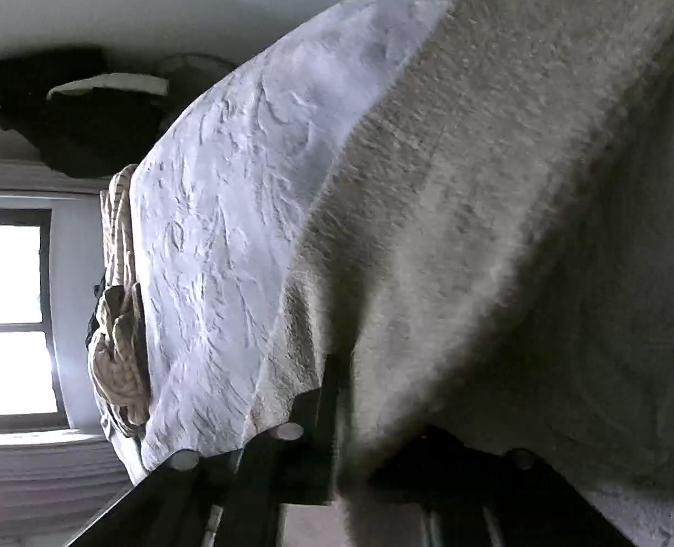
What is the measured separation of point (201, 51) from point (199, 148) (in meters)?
1.304

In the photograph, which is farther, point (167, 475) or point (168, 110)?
point (168, 110)

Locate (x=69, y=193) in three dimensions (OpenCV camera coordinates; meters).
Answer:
(-1.339, -0.402, 1.266)

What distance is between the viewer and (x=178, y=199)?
32.0cm

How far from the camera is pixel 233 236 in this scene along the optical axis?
0.235 m

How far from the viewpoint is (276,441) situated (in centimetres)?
7.5

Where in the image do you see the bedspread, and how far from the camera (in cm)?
(247, 191), 21.9 cm

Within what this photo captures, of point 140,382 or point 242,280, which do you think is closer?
point 242,280

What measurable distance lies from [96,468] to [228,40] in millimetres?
2391

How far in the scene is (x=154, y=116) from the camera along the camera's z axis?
1.186 meters

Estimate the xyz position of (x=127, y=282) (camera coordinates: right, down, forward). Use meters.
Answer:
(-0.424, 0.016, 0.590)

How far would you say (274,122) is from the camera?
7.76 inches

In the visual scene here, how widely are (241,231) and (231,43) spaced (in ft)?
4.370

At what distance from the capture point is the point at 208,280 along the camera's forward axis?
0.892 feet

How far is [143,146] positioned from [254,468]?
1507 mm

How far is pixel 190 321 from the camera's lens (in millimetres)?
317

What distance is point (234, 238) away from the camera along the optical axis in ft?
0.768

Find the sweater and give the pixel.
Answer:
[474, 168]

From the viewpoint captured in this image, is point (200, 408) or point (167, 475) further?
point (200, 408)
